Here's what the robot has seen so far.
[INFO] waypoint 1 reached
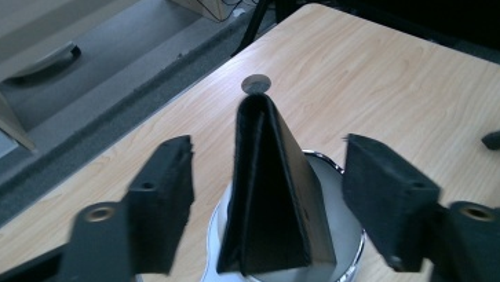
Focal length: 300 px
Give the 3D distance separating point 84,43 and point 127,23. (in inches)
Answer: 10.8
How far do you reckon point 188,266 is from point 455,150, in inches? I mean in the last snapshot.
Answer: 13.9
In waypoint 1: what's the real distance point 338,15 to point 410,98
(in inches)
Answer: 9.3
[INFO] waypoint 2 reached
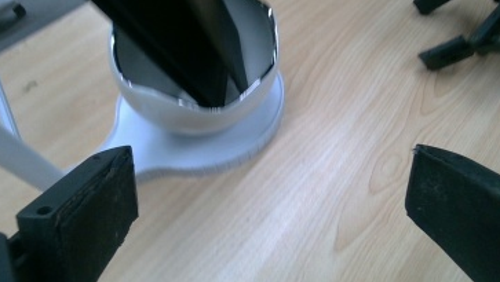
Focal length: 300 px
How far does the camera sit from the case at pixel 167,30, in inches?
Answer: 6.8
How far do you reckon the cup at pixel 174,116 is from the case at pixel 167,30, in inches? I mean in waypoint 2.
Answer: 2.4
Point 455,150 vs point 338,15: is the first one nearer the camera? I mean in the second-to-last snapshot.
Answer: Yes.
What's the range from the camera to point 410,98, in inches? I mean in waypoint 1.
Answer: 17.2
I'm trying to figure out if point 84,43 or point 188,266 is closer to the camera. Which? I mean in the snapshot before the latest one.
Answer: point 188,266
